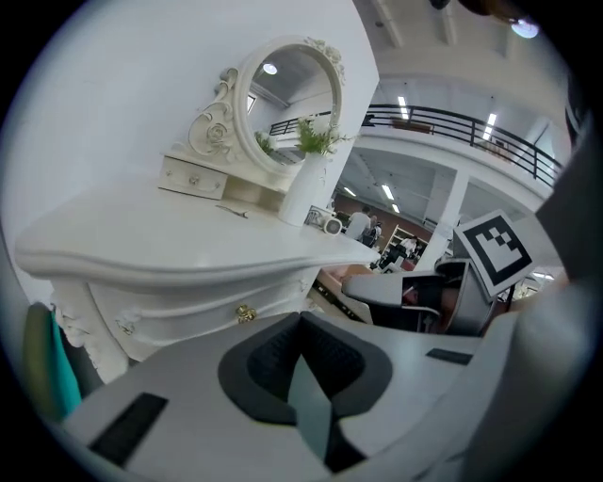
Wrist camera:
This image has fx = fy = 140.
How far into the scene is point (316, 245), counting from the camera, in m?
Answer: 0.352 metres.
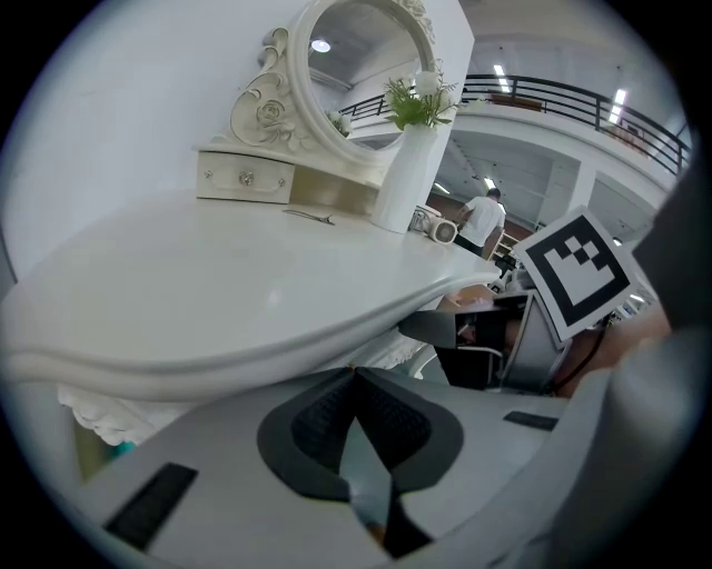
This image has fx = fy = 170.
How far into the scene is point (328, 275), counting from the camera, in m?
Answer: 0.113 metres.
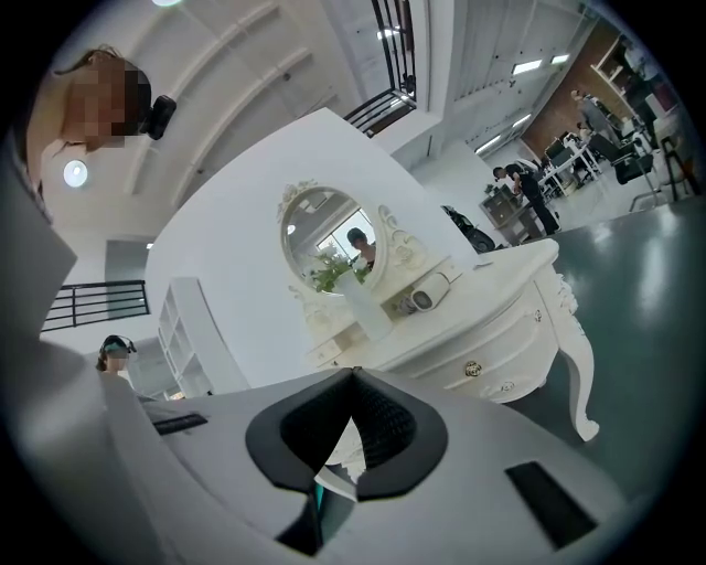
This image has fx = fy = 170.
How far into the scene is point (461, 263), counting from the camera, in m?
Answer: 0.592 metres.
